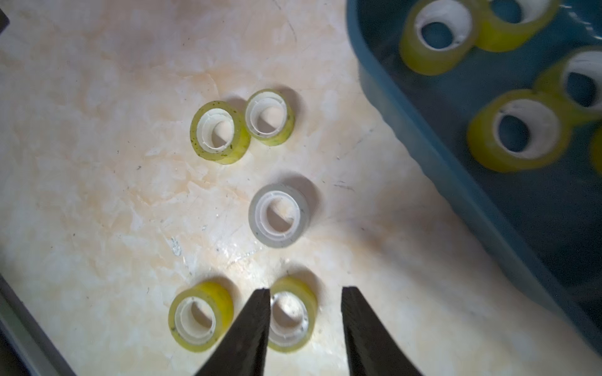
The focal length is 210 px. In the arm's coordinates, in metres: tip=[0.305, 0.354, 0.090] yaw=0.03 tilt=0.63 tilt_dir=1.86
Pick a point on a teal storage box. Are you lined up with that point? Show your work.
Teal storage box: pixel (423, 129)
Where the gripper would land if it went straight down: (319, 268)
Offset right in the picture ≈ 0.057 m
Offset up in the picture ≈ 0.076 m
Picture right, in the arm's axes = (cos(yaw), sin(yaw)) = (cos(0.03), sin(0.03)) = (1.000, 0.030)
Picture up, in the arm's axes = (-sin(yaw), cos(yaw)) = (-0.030, 1.000)
Move = offset right × picture right + offset up × picture up = 0.057 × (1.000, 0.030) + 0.076 × (-0.030, 1.000) = (0.055, 0.078) m
New position = tip + move = (0.305, 0.354) + (0.055, 0.078) = (0.360, 0.432) m
Distance to move = √(0.055² + 0.078²) = 0.095 m
Lined up (within 0.02 m)? 0.095 ≥ 0.02, so no
